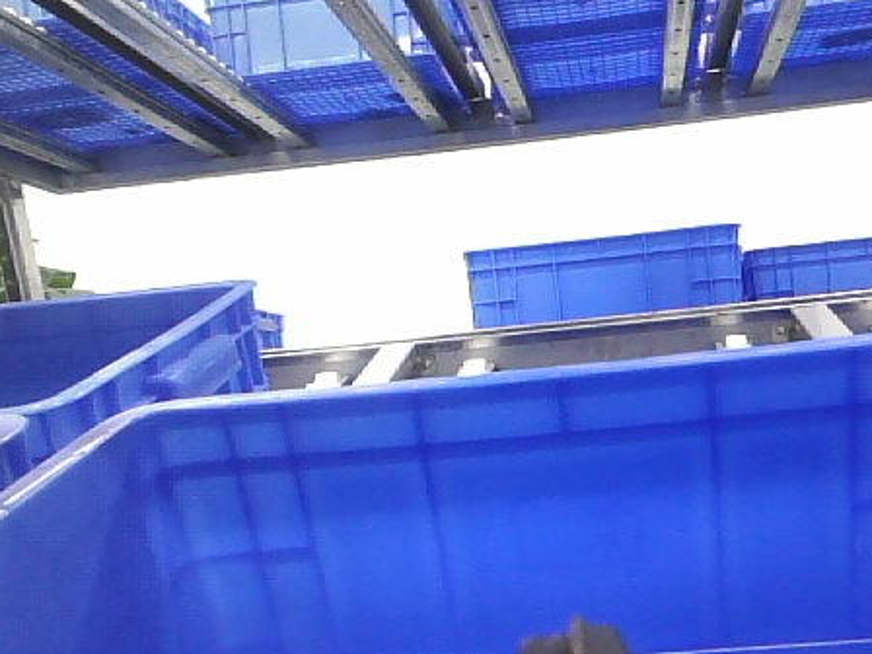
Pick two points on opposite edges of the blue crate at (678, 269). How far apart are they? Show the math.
Actual size: about 41.3 cm
Edge pixels: (471, 291), (738, 262)
Size in the image = sqrt((738 - 471)^2 + (291 - 262)^2) = 269 px
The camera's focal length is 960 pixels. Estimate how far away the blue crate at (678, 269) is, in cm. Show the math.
Depth = focal length * actual size / size in the image = 960 * 41.3 / 269 = 147.4 cm
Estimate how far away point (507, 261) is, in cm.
148.6
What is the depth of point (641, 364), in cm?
44.4
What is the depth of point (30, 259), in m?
2.063
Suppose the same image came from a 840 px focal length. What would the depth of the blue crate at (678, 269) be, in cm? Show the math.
Depth = focal length * actual size / size in the image = 840 * 41.3 / 269 = 129.0 cm
